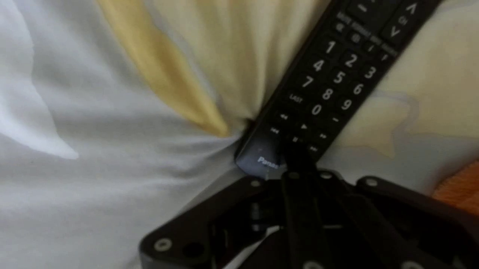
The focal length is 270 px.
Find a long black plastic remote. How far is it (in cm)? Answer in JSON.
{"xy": [365, 31], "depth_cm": 13.1}
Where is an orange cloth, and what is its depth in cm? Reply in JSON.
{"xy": [456, 191], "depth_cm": 14.3}
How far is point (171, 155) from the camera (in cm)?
14.2
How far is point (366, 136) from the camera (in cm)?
14.8
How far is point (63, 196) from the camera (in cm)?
14.2
